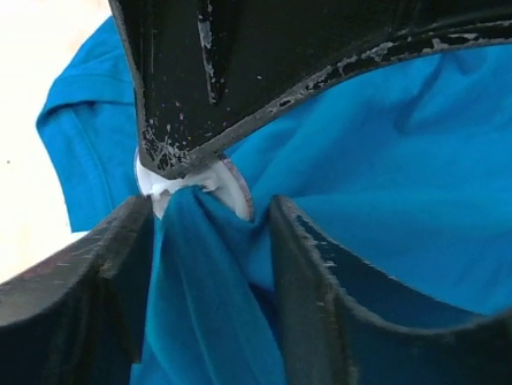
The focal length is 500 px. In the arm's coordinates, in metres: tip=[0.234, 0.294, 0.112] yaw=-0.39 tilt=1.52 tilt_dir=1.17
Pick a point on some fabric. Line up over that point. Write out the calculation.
Fabric: at (497, 165)
Spot straight below the gripper: (209, 208)
Offset right in the image: about 0.158 m
Offset up in the image: about 0.074 m
Image right, in the arm's axes = (cos(yaw), sin(yaw)) = (cos(-0.39), sin(-0.39)) = (0.925, -0.380)
Image up, in the arm's axes = (-sin(yaw), cos(yaw)) = (0.380, 0.925)
Move = offset right * image right + offset up * image up = 0.158 * (0.925, -0.380) + 0.074 * (0.380, 0.925) = (0.174, 0.008) m
New position = tip + move = (0.234, 0.294) + (0.174, 0.008) = (0.408, 0.302) m
Length of the move = sqrt(0.174^2 + 0.008^2) = 0.174 m
Lined up before the move (within 0.02 m)? 0.174 >= 0.02, so no
